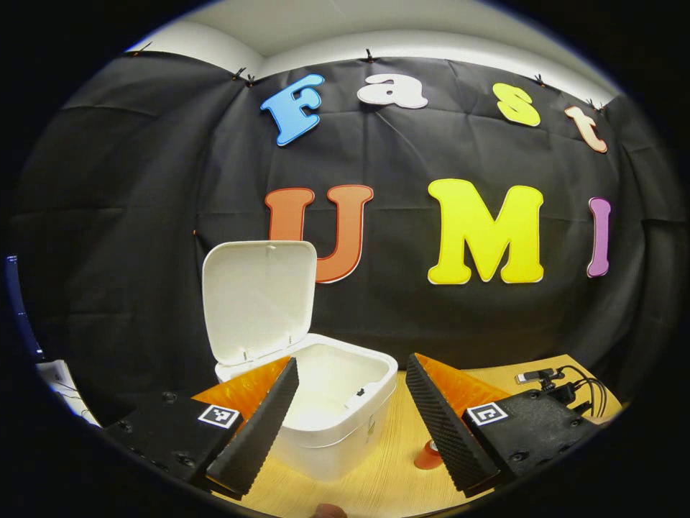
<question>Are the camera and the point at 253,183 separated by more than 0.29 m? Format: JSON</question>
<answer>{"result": true}</answer>
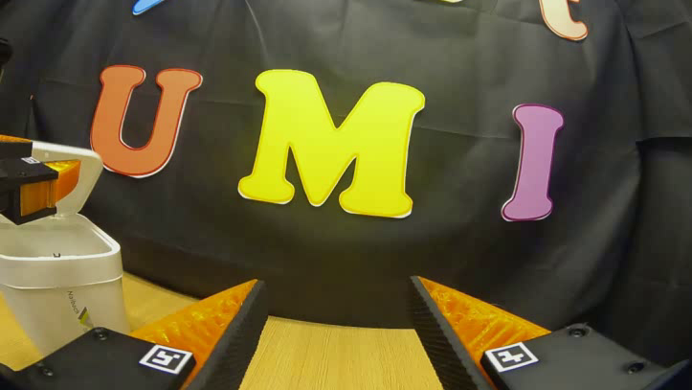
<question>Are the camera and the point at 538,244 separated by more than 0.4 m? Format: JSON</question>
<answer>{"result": true}</answer>
